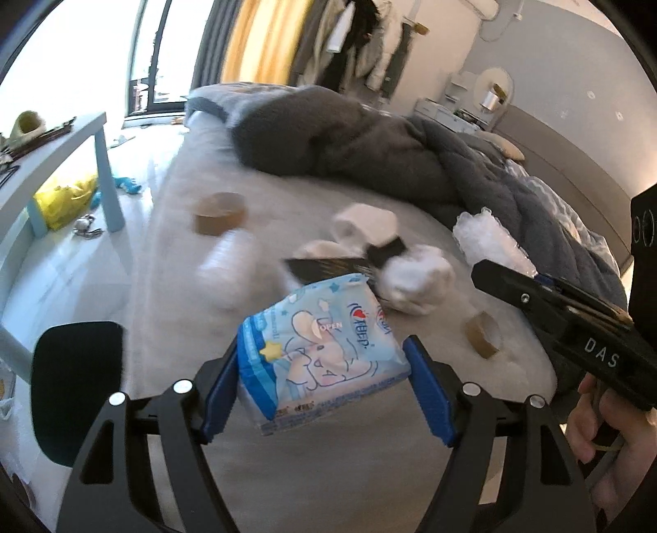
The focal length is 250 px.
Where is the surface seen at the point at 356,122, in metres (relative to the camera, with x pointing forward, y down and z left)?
(0.335, -0.230, -0.045)

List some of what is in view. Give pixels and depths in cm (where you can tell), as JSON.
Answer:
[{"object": "dark grey duvet", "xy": [370, 144], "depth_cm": 33.1}, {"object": "blurred clear bottle", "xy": [230, 263]}, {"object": "pale blue tissue pack", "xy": [325, 349], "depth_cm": 9.4}, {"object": "grey bed sheet", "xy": [329, 472], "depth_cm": 11.2}, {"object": "yellow bag", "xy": [66, 201]}, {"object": "black chair seat", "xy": [78, 390]}]

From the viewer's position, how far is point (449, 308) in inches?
9.90

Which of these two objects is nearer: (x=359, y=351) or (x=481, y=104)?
(x=359, y=351)

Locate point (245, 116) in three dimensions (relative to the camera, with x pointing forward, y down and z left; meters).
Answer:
(0.269, -0.202, 0.106)

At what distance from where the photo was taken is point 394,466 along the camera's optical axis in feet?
0.398

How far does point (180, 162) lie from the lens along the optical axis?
32.2 centimetres

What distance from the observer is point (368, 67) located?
57.93 inches

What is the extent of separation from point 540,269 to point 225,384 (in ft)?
1.307

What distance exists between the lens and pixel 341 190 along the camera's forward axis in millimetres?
374

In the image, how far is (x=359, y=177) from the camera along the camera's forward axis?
0.378 metres

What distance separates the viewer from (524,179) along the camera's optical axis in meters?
1.050

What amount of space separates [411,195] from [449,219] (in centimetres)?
8.7

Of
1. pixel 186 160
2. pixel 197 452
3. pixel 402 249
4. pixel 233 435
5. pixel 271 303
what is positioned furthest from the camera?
pixel 186 160

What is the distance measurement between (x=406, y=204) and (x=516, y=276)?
1.143 ft

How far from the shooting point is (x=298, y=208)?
29.3cm

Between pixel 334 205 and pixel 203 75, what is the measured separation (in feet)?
5.748

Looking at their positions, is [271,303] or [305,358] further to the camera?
[271,303]
